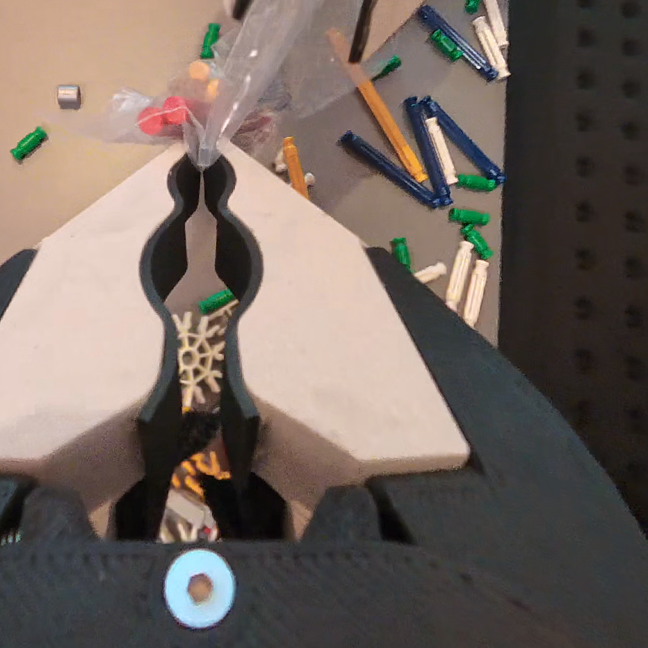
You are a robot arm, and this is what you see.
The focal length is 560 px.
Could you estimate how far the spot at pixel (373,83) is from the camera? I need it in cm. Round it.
27cm

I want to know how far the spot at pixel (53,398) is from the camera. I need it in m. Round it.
0.07m

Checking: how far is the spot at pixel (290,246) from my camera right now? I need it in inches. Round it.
4in

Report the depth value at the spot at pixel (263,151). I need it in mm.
251mm

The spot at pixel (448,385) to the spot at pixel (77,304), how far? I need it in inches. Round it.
2in

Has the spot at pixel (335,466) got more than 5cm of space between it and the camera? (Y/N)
Y

